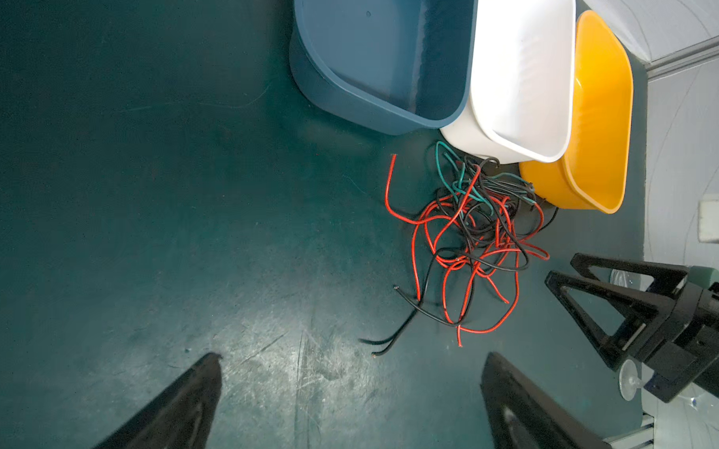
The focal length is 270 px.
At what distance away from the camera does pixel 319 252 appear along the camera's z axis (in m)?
0.243

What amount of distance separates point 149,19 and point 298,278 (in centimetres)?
21.4

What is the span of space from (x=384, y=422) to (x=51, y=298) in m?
0.284

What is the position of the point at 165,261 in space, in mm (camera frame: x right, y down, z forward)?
(-141, 25, 187)

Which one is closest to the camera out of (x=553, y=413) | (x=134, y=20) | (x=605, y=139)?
(x=553, y=413)

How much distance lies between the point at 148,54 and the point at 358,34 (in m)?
0.181

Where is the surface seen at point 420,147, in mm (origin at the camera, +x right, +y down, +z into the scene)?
(68, -81, 303)

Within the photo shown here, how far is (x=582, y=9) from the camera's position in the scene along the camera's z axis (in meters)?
0.500

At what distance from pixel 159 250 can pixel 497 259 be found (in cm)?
37.1

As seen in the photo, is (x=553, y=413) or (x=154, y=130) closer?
(x=553, y=413)

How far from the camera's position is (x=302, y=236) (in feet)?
0.774

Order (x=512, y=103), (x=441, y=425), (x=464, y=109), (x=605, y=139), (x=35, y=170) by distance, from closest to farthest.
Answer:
(x=35, y=170)
(x=464, y=109)
(x=441, y=425)
(x=512, y=103)
(x=605, y=139)

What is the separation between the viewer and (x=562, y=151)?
1.029 ft

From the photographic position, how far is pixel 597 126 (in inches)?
17.22

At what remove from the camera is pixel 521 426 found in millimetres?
77

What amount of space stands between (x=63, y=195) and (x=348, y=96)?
0.647ft

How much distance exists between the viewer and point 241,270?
8.33 inches

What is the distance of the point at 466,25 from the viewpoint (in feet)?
0.835

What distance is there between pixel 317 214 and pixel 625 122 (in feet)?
1.604

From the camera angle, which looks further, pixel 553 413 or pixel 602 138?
pixel 602 138

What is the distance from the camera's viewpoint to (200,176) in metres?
0.199

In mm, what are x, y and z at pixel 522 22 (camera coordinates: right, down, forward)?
(225, -261, 372)

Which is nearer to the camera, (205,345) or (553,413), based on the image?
(553,413)
